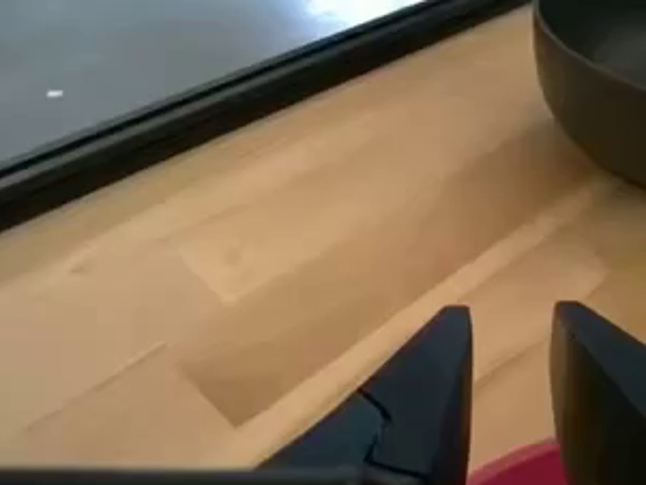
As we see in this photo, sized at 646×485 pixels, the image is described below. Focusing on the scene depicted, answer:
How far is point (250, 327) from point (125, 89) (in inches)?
71.01

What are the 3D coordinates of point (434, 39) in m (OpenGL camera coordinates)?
(0.072, 0.129, -0.434)

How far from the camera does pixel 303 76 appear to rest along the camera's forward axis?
1.264 feet

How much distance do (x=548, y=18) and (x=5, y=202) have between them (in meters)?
0.263

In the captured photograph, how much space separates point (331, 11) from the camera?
2287 millimetres

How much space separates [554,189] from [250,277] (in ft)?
0.495

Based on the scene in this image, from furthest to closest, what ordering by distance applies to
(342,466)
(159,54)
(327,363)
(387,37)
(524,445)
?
1. (159,54)
2. (387,37)
3. (327,363)
4. (524,445)
5. (342,466)

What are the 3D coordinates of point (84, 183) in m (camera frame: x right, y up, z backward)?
(-0.104, 0.027, -0.334)

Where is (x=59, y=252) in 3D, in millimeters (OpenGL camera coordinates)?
(-106, -4, -307)

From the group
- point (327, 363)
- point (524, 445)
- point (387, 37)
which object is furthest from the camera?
point (387, 37)

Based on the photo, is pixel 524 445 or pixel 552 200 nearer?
pixel 524 445

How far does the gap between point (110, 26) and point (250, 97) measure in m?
2.012

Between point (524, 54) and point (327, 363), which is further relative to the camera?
point (524, 54)

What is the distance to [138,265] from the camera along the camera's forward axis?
300 mm

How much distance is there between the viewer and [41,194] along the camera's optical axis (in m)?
0.325

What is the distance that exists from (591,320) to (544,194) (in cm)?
24.4

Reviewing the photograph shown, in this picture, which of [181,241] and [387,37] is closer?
[181,241]

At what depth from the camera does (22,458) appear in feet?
0.792

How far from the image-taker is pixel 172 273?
296 mm

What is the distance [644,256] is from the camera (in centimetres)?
29.2

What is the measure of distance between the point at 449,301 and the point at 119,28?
2.143 metres

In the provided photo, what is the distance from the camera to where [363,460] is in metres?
0.061

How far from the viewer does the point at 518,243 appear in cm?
30.1
